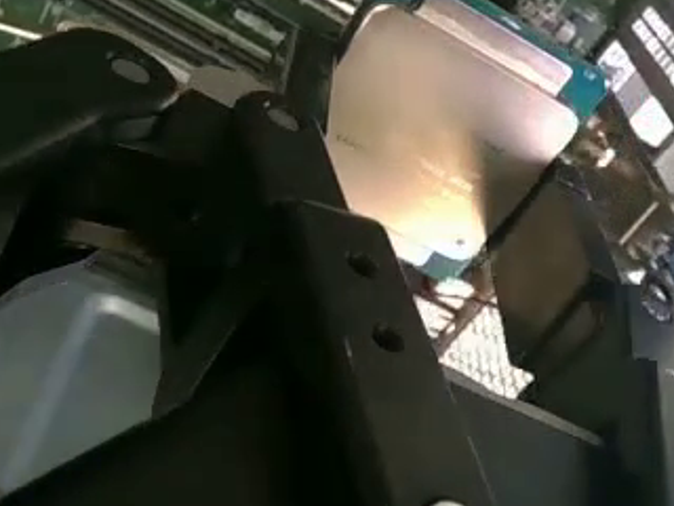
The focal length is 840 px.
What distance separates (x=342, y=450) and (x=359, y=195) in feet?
0.28

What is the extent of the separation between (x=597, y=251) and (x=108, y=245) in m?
0.07

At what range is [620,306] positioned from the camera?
115 millimetres

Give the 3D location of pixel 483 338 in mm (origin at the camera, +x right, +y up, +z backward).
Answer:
(64, -37, -366)

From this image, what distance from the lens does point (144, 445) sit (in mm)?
71

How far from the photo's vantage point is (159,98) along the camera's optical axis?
108mm

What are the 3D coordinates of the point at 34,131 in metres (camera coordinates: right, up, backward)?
(-0.032, 0.013, -0.090)

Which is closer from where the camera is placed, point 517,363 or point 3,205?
point 3,205

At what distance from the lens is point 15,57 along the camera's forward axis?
9.9 cm

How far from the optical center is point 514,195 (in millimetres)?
150

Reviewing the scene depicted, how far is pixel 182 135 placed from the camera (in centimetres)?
11.0

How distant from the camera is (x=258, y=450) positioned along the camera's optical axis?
75 mm

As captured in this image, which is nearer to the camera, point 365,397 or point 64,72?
point 365,397

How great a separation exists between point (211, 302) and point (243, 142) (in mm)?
22

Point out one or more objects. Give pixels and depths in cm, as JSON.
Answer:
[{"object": "cpu", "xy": [458, 114], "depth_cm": 14.1}]

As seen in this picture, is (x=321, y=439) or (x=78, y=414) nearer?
(x=321, y=439)

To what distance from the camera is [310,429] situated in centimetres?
7.4

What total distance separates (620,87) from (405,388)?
0.886ft
